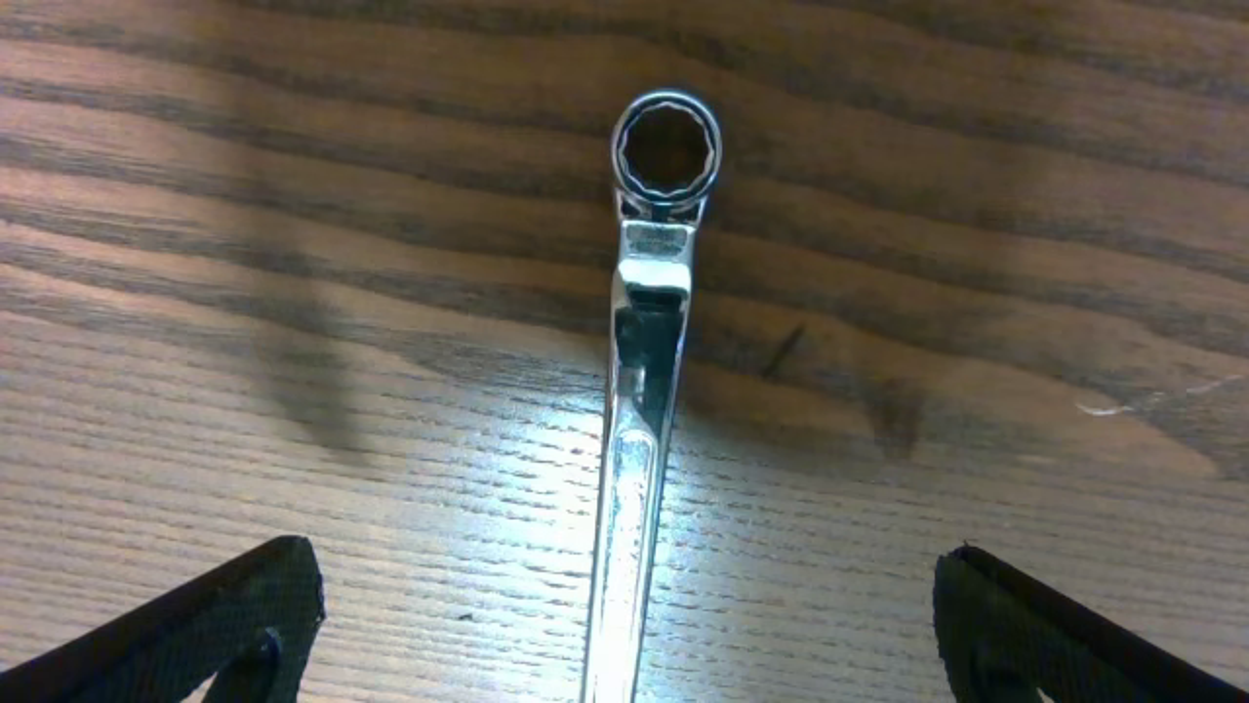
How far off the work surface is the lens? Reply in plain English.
The lens's height over the work surface is 10.0cm.
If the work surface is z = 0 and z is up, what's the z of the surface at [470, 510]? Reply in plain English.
Relative to the work surface, the height of the surface at [470, 510] is 0.0cm.
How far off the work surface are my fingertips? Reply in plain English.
To bring its tips level with the work surface, the hand must descend 2.2cm.
